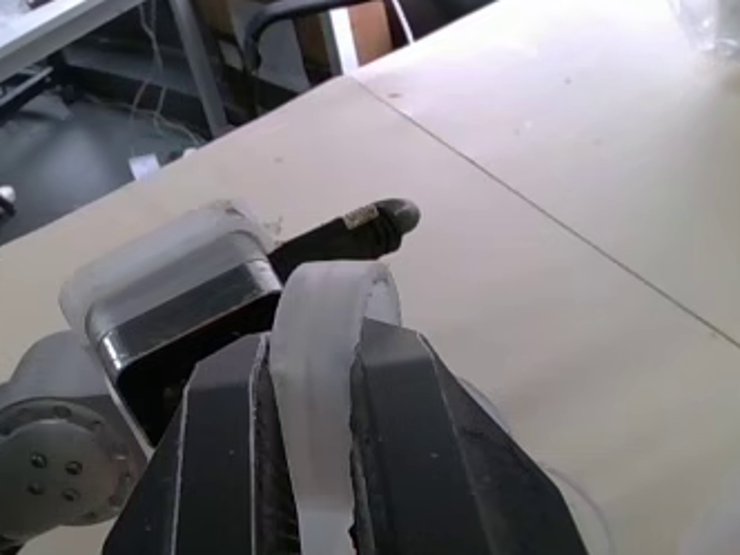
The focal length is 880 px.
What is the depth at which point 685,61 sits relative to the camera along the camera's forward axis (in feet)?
1.986

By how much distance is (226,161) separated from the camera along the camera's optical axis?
0.696 metres

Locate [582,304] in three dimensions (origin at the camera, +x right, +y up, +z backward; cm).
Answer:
(10.5, -1.4, -46.4)

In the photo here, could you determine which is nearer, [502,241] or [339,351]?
[339,351]

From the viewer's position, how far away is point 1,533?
29.9 cm

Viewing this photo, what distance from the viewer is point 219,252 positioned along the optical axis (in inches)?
7.26

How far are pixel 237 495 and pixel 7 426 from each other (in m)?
0.239

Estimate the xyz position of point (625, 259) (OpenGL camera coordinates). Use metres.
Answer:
(0.131, 0.009, -0.483)

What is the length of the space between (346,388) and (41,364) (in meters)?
0.226

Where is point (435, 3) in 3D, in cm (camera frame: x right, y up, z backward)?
(9.5, 41.5, -137.8)

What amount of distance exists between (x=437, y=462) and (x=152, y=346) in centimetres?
11.4

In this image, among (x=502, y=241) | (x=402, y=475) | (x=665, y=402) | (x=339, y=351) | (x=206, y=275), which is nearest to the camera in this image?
(x=402, y=475)

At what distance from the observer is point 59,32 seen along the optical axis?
1305 mm

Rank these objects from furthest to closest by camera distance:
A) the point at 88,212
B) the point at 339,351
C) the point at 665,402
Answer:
the point at 88,212 > the point at 665,402 > the point at 339,351

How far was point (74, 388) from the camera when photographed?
0.278 metres

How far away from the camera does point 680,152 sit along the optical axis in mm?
541

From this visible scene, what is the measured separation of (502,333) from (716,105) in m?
0.213

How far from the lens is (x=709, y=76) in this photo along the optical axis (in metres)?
0.581

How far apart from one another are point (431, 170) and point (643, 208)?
144 millimetres

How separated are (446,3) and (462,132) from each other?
2.542ft

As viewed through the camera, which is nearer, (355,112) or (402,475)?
(402,475)

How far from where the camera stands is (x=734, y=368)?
410 millimetres

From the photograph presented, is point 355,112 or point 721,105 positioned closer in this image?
point 721,105
